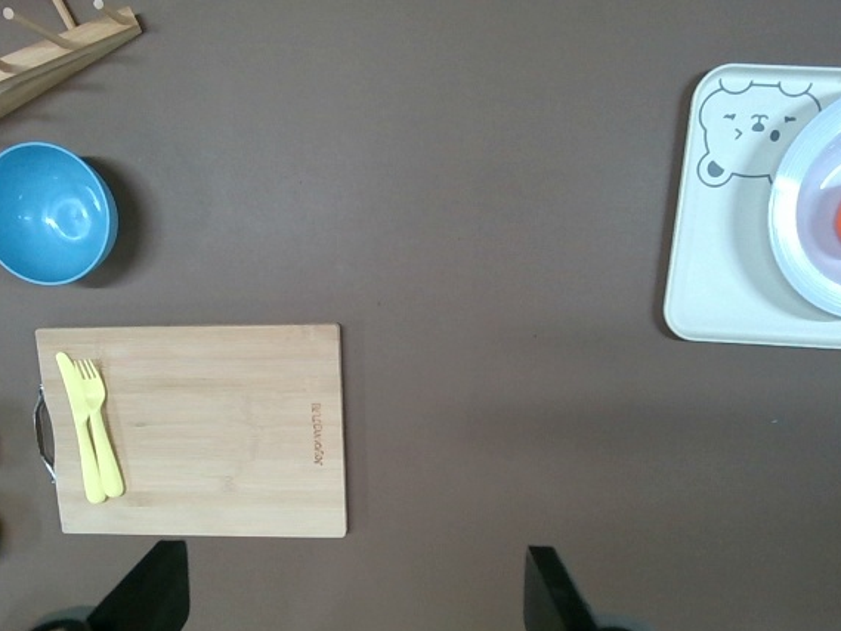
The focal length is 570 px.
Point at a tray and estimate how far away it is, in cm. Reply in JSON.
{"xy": [729, 222], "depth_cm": 57.2}
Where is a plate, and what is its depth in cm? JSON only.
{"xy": [810, 222], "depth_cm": 56.7}
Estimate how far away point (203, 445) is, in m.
0.626
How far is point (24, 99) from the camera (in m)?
0.575
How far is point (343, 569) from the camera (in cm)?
65.8
